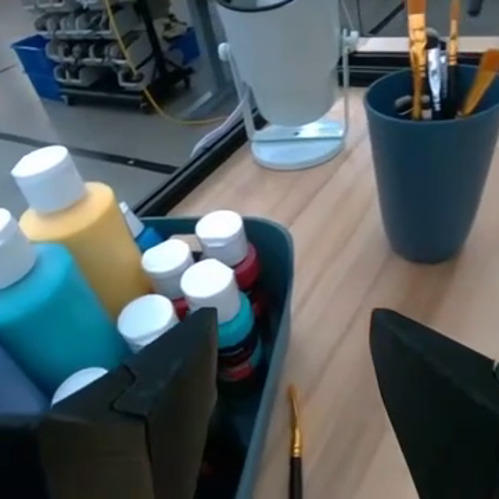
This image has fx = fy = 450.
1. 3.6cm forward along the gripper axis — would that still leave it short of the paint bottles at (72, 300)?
yes
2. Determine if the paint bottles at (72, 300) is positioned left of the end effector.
yes
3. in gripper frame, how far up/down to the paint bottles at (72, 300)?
down: 2.9cm
